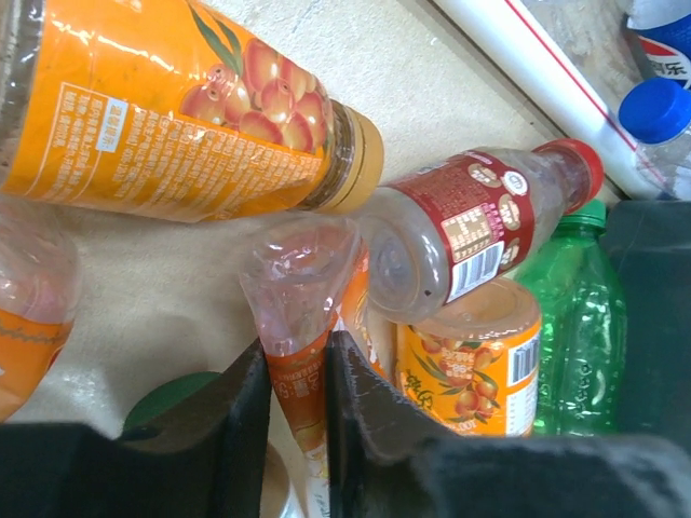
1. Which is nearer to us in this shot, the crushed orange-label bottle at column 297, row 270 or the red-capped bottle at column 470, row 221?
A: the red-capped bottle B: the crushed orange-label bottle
B: the crushed orange-label bottle
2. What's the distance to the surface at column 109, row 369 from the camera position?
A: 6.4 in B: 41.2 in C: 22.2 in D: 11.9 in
A: 6.4 in
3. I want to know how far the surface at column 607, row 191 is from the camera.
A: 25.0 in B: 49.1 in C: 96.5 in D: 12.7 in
D: 12.7 in
